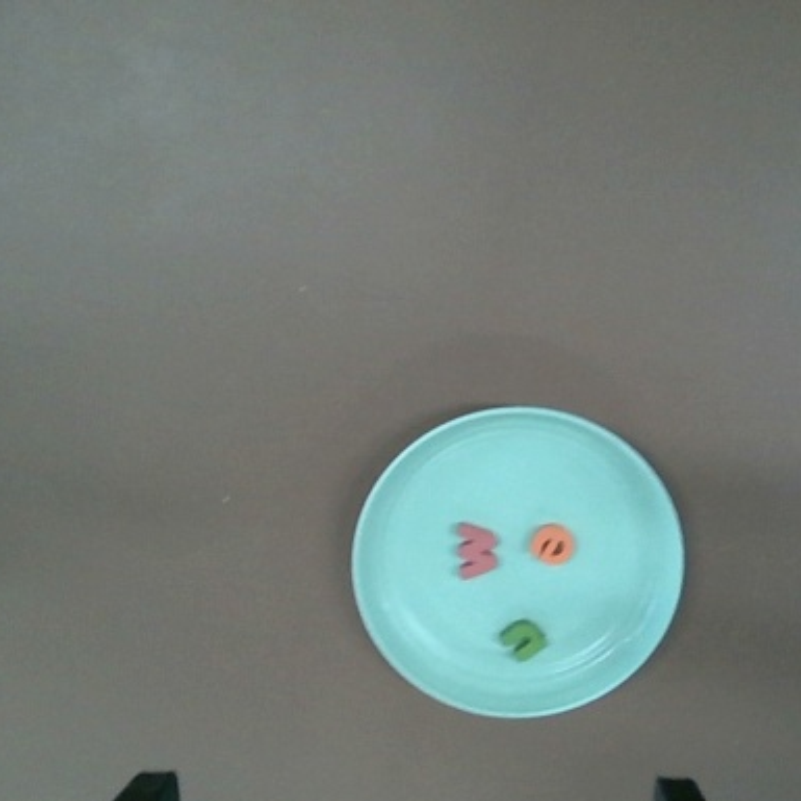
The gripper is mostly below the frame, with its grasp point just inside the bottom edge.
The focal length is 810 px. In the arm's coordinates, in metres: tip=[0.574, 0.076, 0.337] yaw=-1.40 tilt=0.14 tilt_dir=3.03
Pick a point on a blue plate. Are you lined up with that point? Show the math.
Blue plate: pixel (506, 473)
Spot straight below the gripper: (475, 463)
Error right in the picture ≈ 0.019 m
Error up in the picture ≈ -0.006 m
Picture right, in the arm's axes = (cos(yaw), sin(yaw)) = (cos(-1.40), sin(-1.40)) = (0.170, -0.985)
Picture up, in the arm's axes = (-sin(yaw), cos(yaw)) = (0.985, 0.170)
Move = error right × picture right + error up × picture up = 0.019 × (0.170, -0.985) + (-0.006) × (0.985, 0.170) = (-0.003, -0.020) m
New position = tip + move = (0.574, 0.076) + (-0.003, -0.020) = (0.571, 0.056) m
Distance to move = √((-0.003)² + (-0.020)²) = 0.02022 m
Lined up (within 0.02 m)? 0.02022 ≥ 0.02, so no
